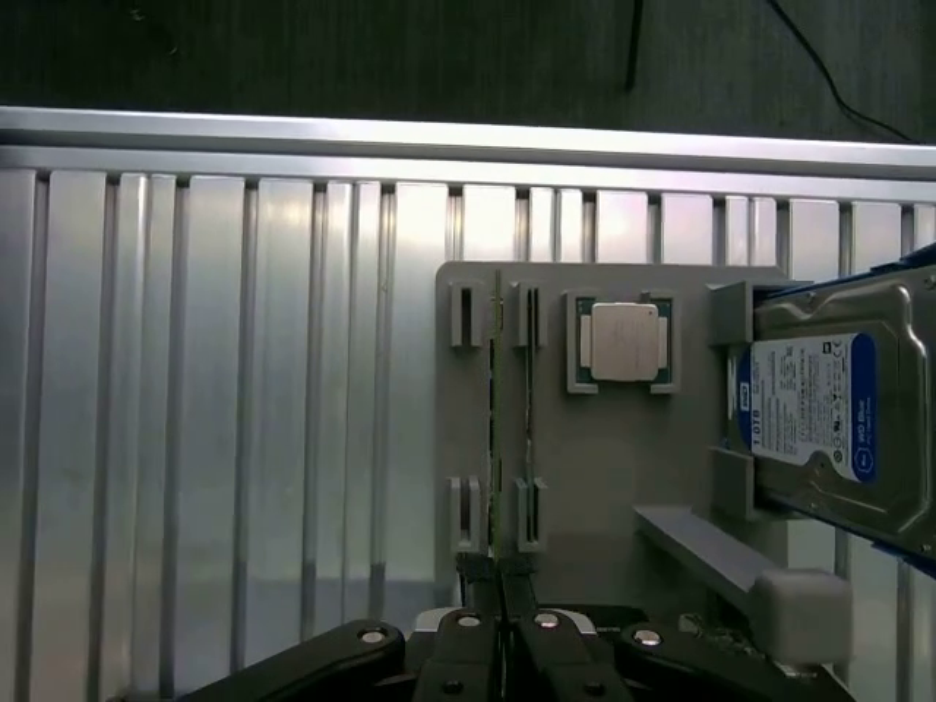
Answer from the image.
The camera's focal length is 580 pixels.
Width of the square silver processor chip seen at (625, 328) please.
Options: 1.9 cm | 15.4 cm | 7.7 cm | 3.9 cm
3.9 cm
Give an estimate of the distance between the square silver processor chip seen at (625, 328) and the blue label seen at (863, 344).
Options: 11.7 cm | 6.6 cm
11.7 cm
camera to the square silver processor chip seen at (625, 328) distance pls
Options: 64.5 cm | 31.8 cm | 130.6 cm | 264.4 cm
31.8 cm
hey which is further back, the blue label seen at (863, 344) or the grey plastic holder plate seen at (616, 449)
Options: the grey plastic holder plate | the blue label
the grey plastic holder plate
